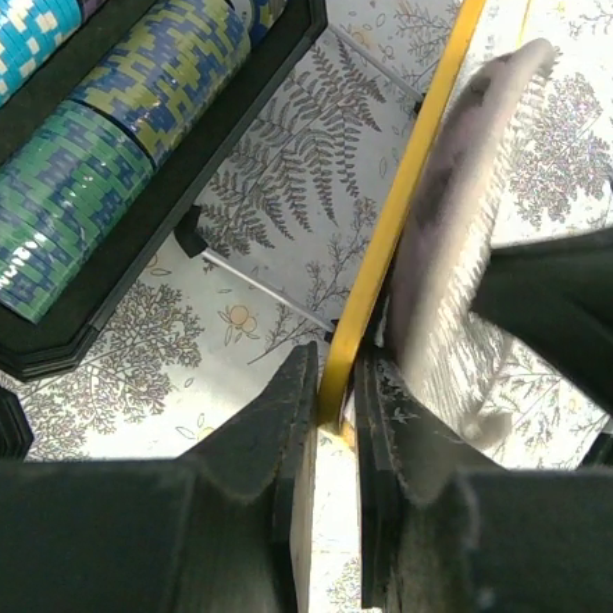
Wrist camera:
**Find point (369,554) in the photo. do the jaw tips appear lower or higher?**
The jaw tips are higher in the photo.

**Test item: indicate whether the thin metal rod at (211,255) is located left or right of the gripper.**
Left, I think.

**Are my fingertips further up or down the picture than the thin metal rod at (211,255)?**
The fingertips are further down in the picture.

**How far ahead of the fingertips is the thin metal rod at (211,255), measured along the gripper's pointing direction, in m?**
The thin metal rod at (211,255) is 0.118m ahead.

